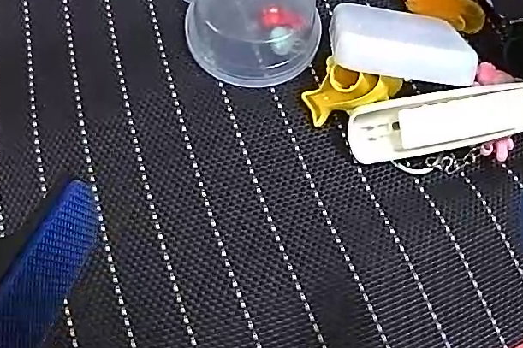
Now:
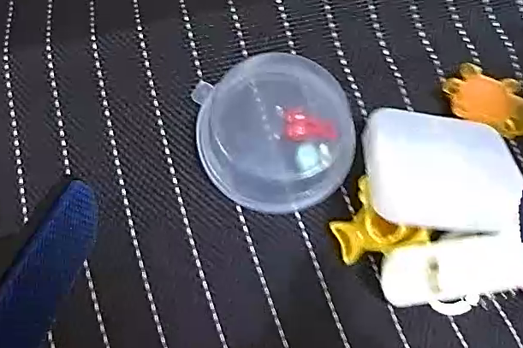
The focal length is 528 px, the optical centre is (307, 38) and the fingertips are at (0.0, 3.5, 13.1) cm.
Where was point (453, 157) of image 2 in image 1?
[409, 35]
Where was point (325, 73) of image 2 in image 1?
out of view
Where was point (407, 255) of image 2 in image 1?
[369, 113]
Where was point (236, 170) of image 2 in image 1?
[218, 43]
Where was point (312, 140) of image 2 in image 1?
[284, 26]
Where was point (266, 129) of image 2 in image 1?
[244, 15]
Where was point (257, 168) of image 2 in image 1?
[235, 39]
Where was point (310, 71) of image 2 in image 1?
out of view
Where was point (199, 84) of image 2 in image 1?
out of view
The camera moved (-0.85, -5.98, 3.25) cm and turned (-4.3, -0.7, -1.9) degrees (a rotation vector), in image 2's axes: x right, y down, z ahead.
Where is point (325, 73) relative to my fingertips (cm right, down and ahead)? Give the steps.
Same point in image 1: out of view, so can't triangulate
Depth by eye ≈ 19.1 cm
Right of the camera = (x - centre x) * depth / focal length = (325 - 307) * 19.1 / 528 = 0.7 cm
Down from the camera = (y - centre y) * depth / focal length = (73 - 38) * 19.1 / 528 = 1.3 cm
Offset = (right, down, depth) - fingertips = (0.7, 1.3, 19.1) - (0.0, 3.5, 13.1) = (0.7, -2.2, 6.0) cm
Between the fingers? no
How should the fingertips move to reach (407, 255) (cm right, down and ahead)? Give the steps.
Same point in image 1: (369, 113)
Lens distortion: too large to triangulate
Depth by eye ≈ 16.4 cm
Right of the camera ≈ 3.3 cm
Down from the camera ≈ 7.2 cm
Offset = (right, down, depth) - fingertips = (3.3, 7.2, 16.4) - (0.0, 3.5, 13.1) = (3.3, 3.7, 3.3) cm
Between the fingers? no
